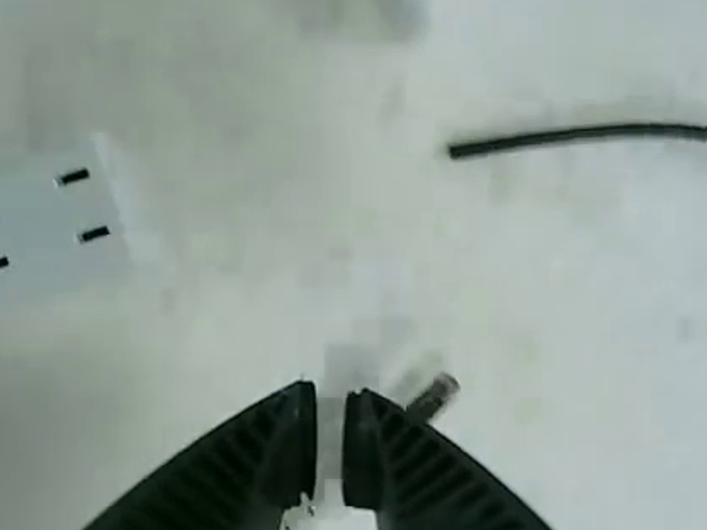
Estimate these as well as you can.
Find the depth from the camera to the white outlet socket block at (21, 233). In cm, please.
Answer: Depth: 18.3 cm.
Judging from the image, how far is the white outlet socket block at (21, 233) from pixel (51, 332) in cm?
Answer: It comes to 2.4 cm.
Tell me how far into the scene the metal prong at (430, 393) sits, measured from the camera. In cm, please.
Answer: That's 18.7 cm.
